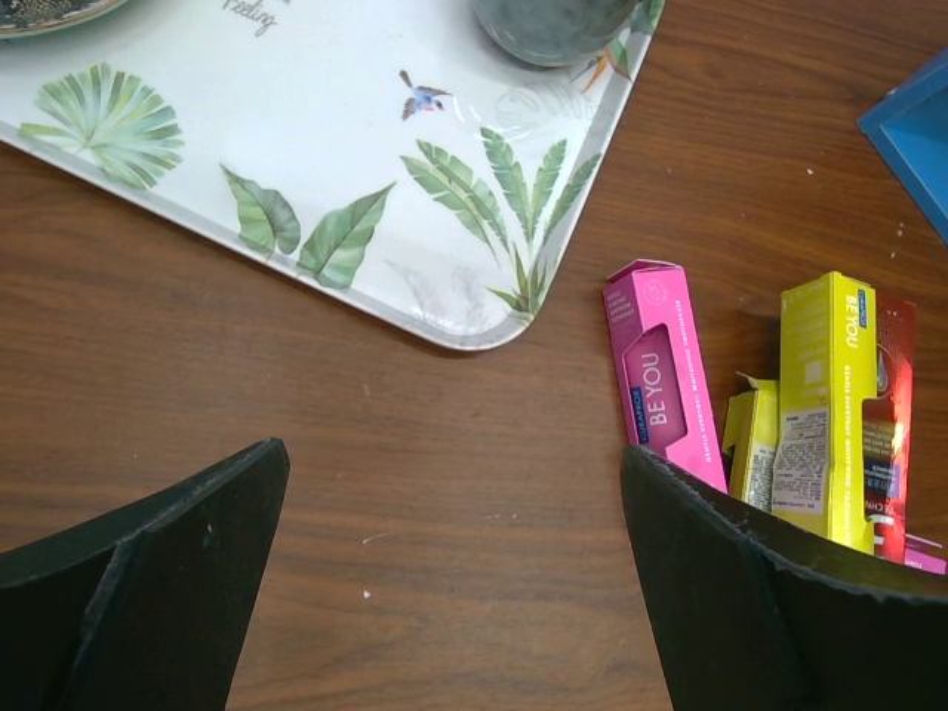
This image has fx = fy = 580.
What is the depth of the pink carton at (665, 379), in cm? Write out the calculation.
Physical size ≈ 4.6 cm
Edges: (620, 388), (703, 372)
Size in the image = √((703 - 620)² + (388 - 372)²) = 85 px
Distance from the camera = focal length · physical size / size in the image = 580 · 4.6 / 85 = 31.4 cm
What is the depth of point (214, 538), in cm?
10.6
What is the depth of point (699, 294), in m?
0.362
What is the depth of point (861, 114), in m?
0.418
